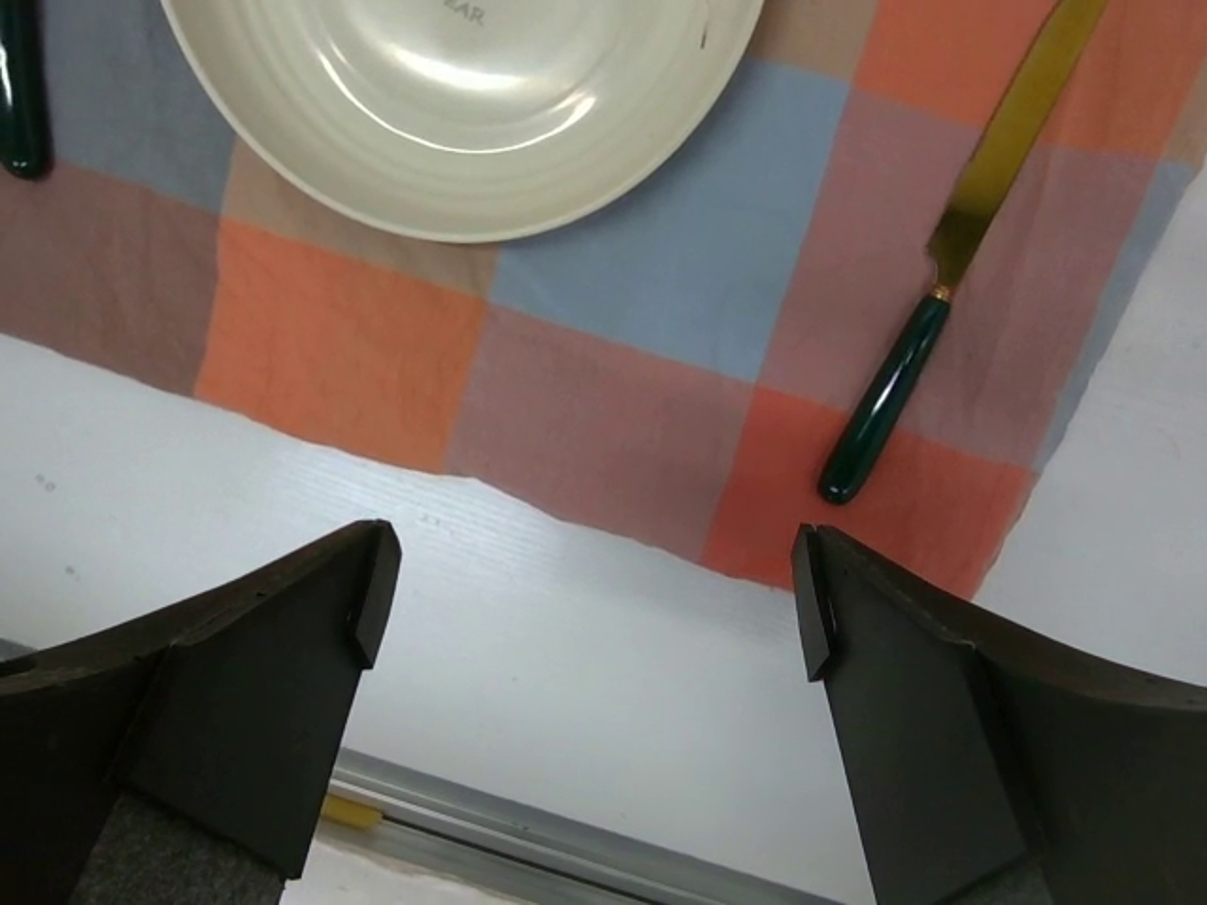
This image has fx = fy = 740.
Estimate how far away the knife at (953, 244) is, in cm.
25.2
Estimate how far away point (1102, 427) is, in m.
0.267
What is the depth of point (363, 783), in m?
0.337
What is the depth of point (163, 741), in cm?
7.9
